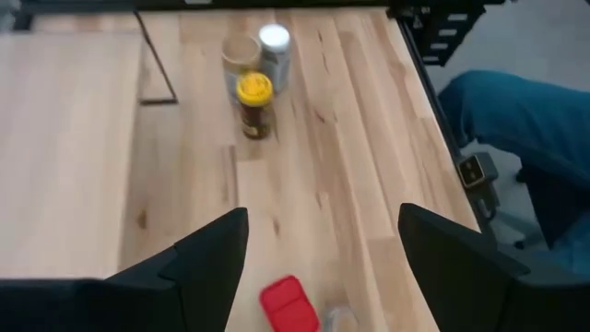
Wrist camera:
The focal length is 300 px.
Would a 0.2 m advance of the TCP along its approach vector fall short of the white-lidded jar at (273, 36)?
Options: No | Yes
Yes
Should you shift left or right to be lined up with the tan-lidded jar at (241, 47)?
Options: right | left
left
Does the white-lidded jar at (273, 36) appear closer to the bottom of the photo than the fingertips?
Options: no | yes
no
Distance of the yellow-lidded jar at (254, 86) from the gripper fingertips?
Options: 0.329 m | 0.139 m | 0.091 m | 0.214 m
0.329 m
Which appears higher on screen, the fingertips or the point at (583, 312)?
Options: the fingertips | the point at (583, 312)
the fingertips
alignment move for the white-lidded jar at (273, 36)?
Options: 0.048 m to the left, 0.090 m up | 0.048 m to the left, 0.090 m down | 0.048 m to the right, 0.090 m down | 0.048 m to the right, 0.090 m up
0.048 m to the left, 0.090 m up
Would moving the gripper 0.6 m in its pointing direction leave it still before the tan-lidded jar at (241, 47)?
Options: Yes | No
No
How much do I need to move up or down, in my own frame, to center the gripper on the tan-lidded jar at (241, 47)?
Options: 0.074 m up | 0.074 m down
0.074 m up
